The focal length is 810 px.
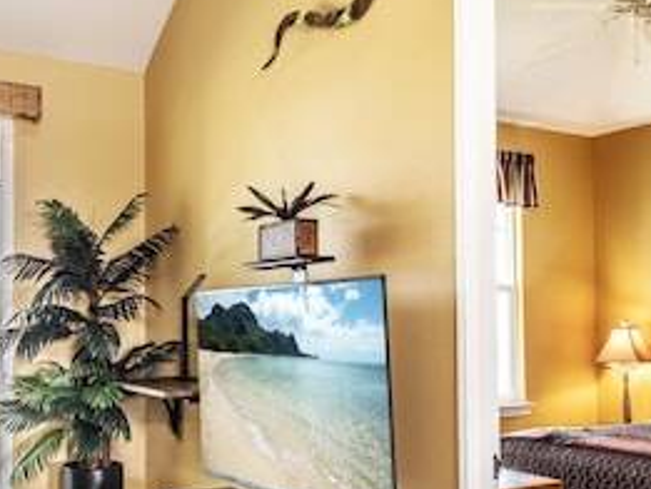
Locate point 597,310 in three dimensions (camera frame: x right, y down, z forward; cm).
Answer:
(206, 53, 660)

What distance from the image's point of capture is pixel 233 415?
2905 millimetres

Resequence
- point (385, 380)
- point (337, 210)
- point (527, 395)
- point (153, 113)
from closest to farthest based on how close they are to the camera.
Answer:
point (385, 380)
point (337, 210)
point (153, 113)
point (527, 395)

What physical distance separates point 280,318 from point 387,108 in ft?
2.50

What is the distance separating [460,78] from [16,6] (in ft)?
7.91

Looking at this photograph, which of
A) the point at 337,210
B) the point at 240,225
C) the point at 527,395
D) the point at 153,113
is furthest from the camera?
the point at 527,395

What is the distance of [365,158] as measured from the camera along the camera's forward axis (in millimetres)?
2772

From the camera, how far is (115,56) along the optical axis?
427cm

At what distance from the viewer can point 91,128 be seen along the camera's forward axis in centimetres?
422

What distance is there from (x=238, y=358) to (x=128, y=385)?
1073mm

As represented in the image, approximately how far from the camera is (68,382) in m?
3.59

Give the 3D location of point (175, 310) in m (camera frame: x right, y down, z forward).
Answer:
(-0.78, 0.34, 4.05)

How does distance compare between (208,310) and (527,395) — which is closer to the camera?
(208,310)

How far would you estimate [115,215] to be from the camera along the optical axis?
4.26m

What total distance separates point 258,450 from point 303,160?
1.09m

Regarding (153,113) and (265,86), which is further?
(153,113)

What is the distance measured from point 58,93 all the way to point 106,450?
1.86m

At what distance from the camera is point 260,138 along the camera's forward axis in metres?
3.38

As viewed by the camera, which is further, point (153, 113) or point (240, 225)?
point (153, 113)

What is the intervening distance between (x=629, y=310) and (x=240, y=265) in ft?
13.0

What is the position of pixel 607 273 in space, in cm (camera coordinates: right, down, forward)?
(212, 24, 659)

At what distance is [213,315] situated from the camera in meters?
2.98

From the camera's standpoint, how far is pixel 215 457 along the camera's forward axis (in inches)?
120
